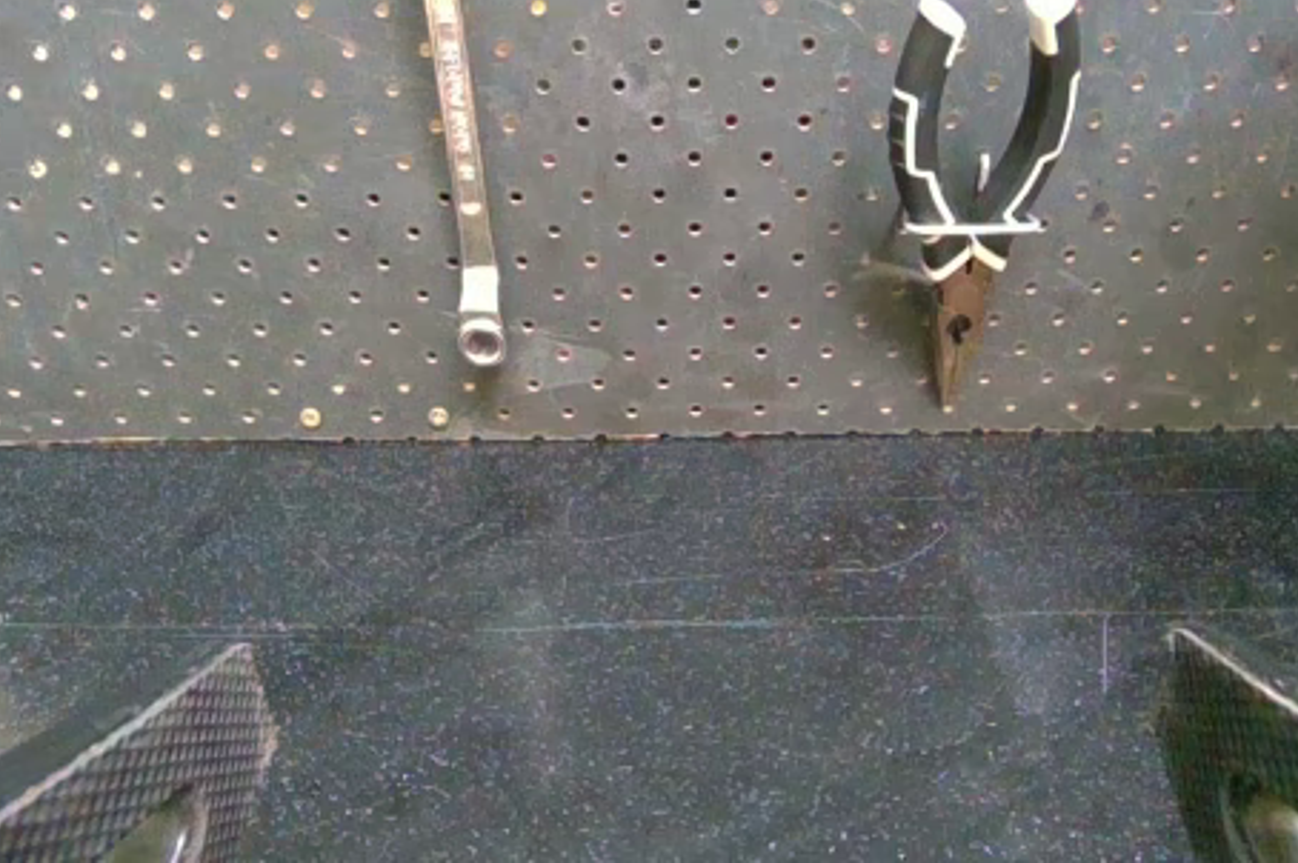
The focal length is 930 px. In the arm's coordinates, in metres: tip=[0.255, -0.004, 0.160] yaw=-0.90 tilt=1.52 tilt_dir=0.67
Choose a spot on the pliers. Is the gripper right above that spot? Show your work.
Pliers: at (1027, 144)
Where the gripper would land: below the image
Offset right in the image ~ 0.094 m
Offset up in the image ~ 0.233 m
Image right, in the arm's axes = (cos(yaw), sin(yaw)) = (cos(-0.90), sin(-0.90)) = (0.622, -0.783)
Image up, in the arm's axes = (-sin(yaw), cos(yaw)) = (0.783, 0.622)
Move = offset right * image right + offset up * image up = 0.094 * (0.622, -0.783) + 0.233 * (0.783, 0.622) = (0.241, 0.071) m
Goal = tip + move = (0.255, -0.004) + (0.241, 0.071) = (0.496, 0.067) m
Length of the move = sqrt(0.241**2 + 0.071**2) = 0.251 m
Lined up (within 0.02 m)? 0.251 >= 0.02, so no
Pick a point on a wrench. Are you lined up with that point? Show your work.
Wrench: at (447, 95)
Where the gripper would land: below the image
Offset right in the image ~ -0.097 m
Offset up in the image ~ 0.242 m
Image right, in the arm's axes = (cos(yaw), sin(yaw)) = (cos(-0.90), sin(-0.90)) = (0.622, -0.783)
Image up, in the arm's axes = (-sin(yaw), cos(yaw)) = (0.783, 0.622)
Move = offset right * image right + offset up * image up = -0.097 * (0.622, -0.783) + 0.242 * (0.783, 0.622) = (0.129, 0.226) m
Goal = tip + move = (0.255, -0.004) + (0.129, 0.226) = (0.384, 0.222) m
Length of the move = sqrt(0.129**2 + 0.226**2) = 0.260 m
Lined up (within 0.02 m)? 0.260 >= 0.02, so no
